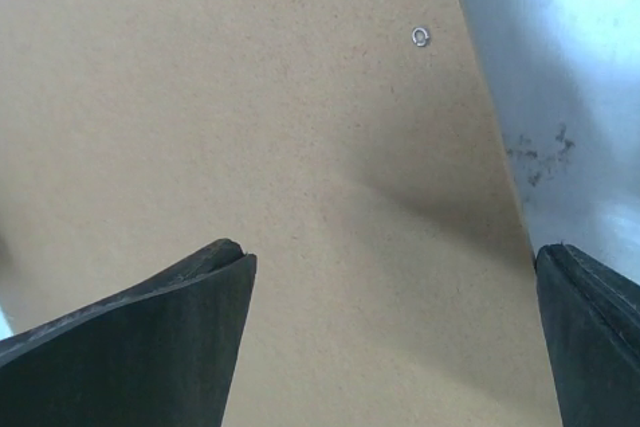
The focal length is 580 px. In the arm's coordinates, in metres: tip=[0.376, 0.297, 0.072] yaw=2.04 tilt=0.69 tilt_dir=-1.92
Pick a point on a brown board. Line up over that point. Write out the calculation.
Brown board: pixel (169, 87)
Going straight down, the gripper lands at: (444, 205)
Error right in the picture ≈ -0.119 m
Error up in the picture ≈ 0.022 m
Picture right, in the arm's axes = (cos(yaw), sin(yaw)) = (cos(2.04), sin(2.04)) = (-0.452, 0.892)
Picture up, in the arm's axes = (-sin(yaw), cos(yaw)) = (-0.892, -0.452)
Move = error right × picture right + error up × picture up = -0.119 × (-0.452, 0.892) + 0.022 × (-0.892, -0.452) = (0.034, -0.116) m
Goal = tip + move = (0.376, 0.297) + (0.034, -0.116) = (0.410, 0.181) m
Distance to move = √(0.034² + (-0.116)²) = 0.121 m
Lined up before moving (within 0.02 m)? 0.121 ≥ 0.02, so no
